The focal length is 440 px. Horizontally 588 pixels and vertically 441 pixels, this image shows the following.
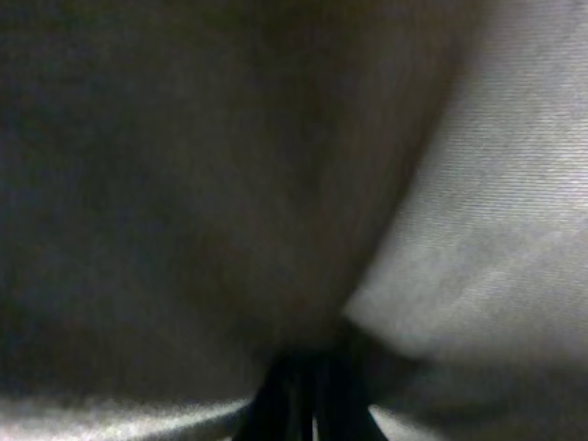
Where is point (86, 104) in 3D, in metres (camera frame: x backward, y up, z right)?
(-0.099, 0.026, -0.046)

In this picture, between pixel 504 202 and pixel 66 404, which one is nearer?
pixel 504 202

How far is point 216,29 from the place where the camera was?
9.3 cm

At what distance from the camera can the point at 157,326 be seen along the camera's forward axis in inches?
4.26

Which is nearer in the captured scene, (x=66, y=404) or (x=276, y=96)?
(x=276, y=96)

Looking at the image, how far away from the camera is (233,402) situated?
0.11 m

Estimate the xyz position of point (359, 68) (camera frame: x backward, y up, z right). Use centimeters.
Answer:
(-9.2, 3.1, 1.4)

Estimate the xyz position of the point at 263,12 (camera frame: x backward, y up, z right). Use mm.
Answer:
(-91, 42, -6)

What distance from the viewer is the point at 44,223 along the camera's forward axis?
0.10 meters

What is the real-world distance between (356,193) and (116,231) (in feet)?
0.18

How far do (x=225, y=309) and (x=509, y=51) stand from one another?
0.08 m

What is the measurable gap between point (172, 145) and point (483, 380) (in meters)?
0.09

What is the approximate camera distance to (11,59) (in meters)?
0.10

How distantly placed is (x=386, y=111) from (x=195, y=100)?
0.04 meters

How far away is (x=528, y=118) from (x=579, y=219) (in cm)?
2.5

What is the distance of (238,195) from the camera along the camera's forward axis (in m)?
0.10

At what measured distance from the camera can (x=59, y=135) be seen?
101mm

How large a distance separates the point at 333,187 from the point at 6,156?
0.08m

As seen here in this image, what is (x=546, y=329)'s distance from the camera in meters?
0.10

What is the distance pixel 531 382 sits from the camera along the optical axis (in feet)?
0.33
